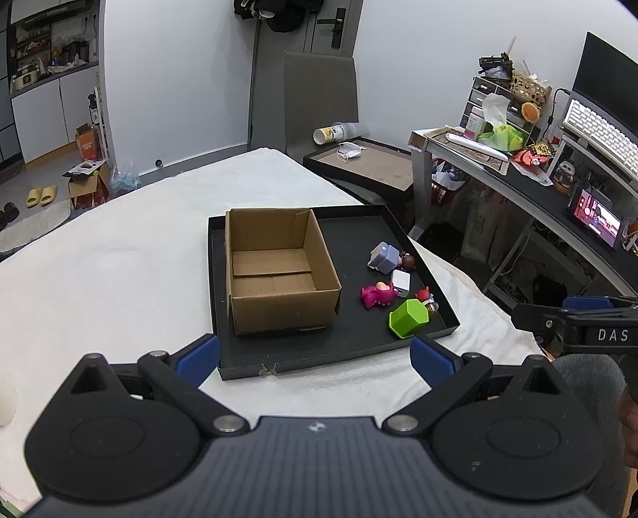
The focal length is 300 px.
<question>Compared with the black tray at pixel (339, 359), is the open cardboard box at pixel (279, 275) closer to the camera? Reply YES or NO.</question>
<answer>NO.</answer>
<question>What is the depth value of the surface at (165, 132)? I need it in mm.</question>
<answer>Approximately 1401 millimeters.</answer>
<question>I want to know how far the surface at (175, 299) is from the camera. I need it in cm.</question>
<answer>Approximately 46 centimeters.</answer>
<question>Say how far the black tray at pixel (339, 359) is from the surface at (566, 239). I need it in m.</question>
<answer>Approximately 0.49 meters.</answer>
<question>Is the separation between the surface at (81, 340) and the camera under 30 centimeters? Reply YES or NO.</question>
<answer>NO.</answer>
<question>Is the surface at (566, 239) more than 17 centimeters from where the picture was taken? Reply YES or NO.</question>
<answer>YES.</answer>
